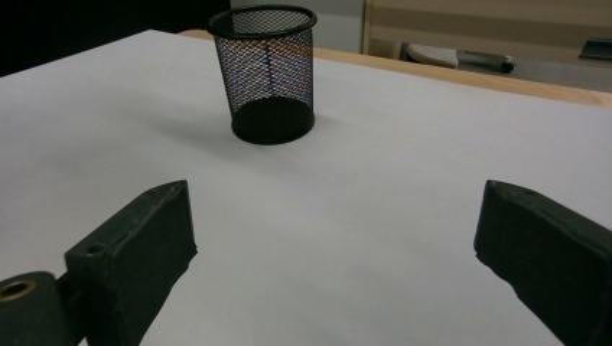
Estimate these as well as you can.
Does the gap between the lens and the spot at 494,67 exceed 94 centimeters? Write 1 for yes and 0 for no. 1
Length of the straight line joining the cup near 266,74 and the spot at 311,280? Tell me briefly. Around 15.7 centimeters, point to point.
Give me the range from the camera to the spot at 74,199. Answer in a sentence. It's about 24.0 centimeters away.
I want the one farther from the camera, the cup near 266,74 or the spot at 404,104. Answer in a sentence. The more distant is the spot at 404,104.
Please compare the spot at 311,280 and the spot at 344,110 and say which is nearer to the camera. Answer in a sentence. That's the spot at 311,280.
